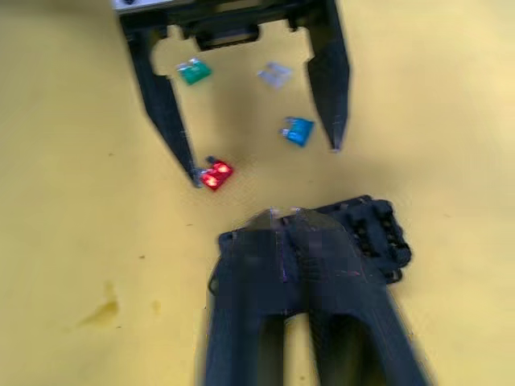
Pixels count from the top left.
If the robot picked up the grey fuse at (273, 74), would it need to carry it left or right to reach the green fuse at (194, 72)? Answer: Left
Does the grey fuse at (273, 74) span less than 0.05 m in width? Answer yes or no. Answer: Yes
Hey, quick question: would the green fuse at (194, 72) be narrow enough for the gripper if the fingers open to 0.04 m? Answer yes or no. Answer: Yes
